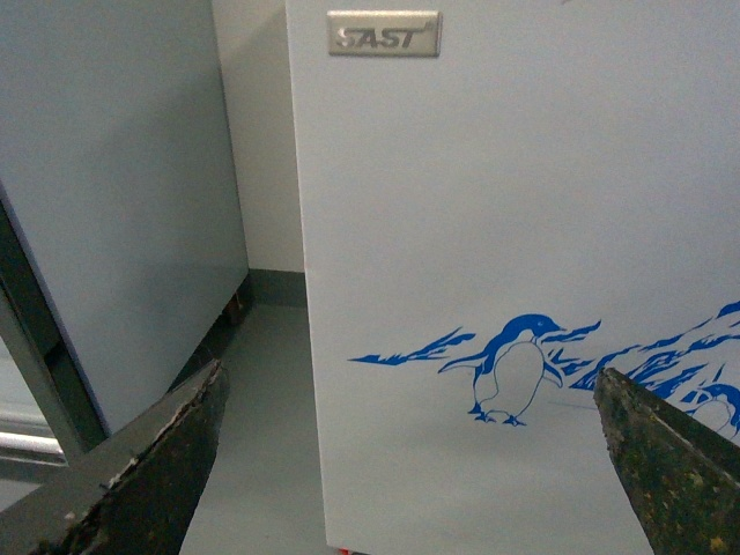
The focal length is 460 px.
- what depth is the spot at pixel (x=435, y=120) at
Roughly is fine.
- Close to 0.30 metres.
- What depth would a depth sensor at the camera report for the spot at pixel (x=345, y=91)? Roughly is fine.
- 0.30 metres or so.
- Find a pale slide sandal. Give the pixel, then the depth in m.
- This photo doesn't show any pale slide sandal.
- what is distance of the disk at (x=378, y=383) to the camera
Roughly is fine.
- I don't see the disk anywhere in the frame.
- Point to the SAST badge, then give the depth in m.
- (x=383, y=34), 0.28 metres
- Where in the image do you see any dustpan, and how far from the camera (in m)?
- This photo doesn't show any dustpan.
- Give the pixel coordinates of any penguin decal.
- (x=515, y=370)
